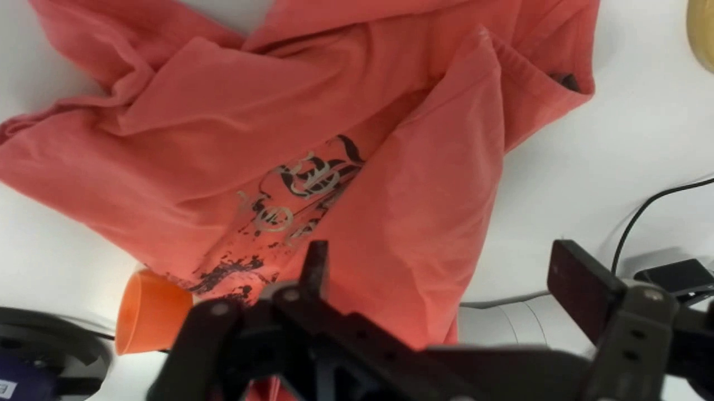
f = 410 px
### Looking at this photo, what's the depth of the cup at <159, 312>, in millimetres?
approximately 290 millimetres

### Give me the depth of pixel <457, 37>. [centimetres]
approximately 22.0 centimetres

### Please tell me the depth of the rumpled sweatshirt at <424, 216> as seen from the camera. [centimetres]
approximately 24.1 centimetres

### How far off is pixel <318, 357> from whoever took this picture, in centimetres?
approximately 9.6 centimetres

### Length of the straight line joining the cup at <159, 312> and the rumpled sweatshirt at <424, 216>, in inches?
approximately 7.8 inches

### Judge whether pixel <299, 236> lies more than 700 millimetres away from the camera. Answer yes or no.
no

